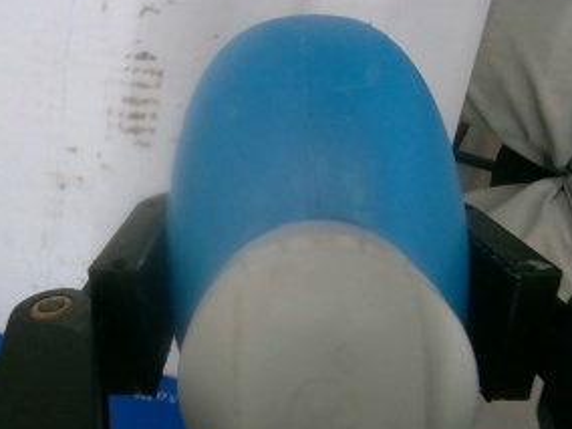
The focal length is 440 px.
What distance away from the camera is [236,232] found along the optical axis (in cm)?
7.0

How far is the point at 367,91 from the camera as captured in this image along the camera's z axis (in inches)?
3.02

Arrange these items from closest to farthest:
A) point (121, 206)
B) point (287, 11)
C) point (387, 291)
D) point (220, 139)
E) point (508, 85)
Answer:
point (387, 291) < point (220, 139) < point (287, 11) < point (121, 206) < point (508, 85)

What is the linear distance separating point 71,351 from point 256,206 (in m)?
0.034

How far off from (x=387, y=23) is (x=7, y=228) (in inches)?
13.60

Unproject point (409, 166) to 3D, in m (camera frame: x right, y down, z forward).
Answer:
(0.020, -0.008, 0.074)

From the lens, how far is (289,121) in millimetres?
75

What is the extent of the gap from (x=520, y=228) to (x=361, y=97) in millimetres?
464

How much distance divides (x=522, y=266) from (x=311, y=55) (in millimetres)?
51

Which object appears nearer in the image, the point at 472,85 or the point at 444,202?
the point at 444,202

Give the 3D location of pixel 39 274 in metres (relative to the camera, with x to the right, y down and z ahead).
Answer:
(-0.212, 0.052, 0.362)

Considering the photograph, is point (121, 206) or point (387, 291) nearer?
point (387, 291)

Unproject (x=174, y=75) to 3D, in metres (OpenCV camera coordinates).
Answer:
(-0.085, -0.106, 0.326)

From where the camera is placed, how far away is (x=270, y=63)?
0.262 feet

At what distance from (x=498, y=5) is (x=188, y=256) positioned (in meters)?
0.474

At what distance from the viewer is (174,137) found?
0.335 m

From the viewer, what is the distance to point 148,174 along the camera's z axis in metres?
0.341

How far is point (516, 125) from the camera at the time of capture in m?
0.478

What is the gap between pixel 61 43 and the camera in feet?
1.065

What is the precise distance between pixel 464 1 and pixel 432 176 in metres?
0.294

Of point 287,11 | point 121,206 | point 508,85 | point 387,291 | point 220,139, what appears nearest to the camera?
point 387,291

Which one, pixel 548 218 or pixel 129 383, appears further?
pixel 548 218

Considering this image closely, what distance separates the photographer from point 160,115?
33.3 centimetres
